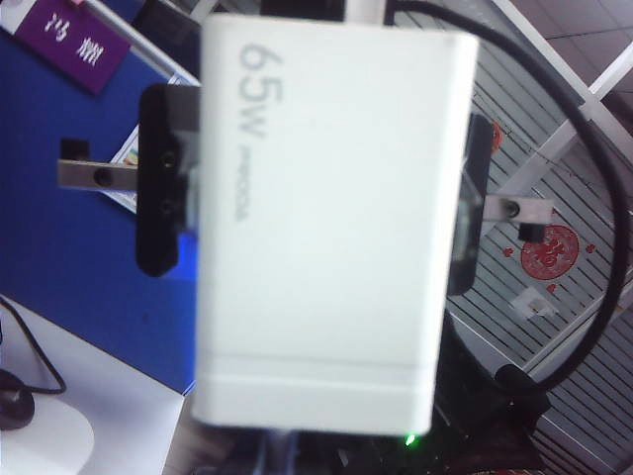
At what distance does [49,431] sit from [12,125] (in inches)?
15.77

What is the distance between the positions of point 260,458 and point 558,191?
196.6 cm

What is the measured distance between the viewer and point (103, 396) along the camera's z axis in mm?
668

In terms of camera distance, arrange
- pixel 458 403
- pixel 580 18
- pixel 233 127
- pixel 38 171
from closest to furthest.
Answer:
pixel 233 127 < pixel 458 403 < pixel 38 171 < pixel 580 18

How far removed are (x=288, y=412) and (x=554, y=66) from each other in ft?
5.80

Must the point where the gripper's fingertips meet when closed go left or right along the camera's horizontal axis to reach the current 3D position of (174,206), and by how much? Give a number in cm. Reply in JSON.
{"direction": "left", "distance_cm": 3.6}

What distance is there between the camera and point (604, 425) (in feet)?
7.63

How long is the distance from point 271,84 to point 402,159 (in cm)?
2.3

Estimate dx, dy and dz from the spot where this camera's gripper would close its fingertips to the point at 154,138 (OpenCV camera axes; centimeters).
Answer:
(-4.1, -6.7, 3.7)

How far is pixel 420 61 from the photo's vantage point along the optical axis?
6.7 centimetres

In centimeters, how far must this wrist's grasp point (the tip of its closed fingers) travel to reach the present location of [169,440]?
68.6

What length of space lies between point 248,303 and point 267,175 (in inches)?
0.84

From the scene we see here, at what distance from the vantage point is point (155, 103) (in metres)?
0.13

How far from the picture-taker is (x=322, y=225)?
7.2cm

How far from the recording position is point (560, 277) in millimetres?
1949

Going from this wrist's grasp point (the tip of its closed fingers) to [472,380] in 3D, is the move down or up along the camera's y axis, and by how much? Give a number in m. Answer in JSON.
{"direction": "down", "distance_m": 0.087}

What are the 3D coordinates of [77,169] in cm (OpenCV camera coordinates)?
(-8.0, -2.2, 14.6)

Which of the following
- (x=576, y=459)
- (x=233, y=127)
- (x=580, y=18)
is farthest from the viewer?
(x=576, y=459)

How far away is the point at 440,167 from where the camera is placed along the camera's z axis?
7.1 cm

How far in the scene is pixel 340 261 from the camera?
7.3 centimetres

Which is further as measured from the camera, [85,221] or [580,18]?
[580,18]

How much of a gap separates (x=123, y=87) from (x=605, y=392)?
2533mm

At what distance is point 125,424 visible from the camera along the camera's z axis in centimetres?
65.4

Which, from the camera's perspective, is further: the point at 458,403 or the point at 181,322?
the point at 181,322

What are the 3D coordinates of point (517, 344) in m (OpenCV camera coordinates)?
(0.884, 0.487, 2.070)

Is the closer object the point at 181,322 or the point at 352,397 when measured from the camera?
the point at 352,397

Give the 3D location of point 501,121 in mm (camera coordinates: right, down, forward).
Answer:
(658, -437, 1676)
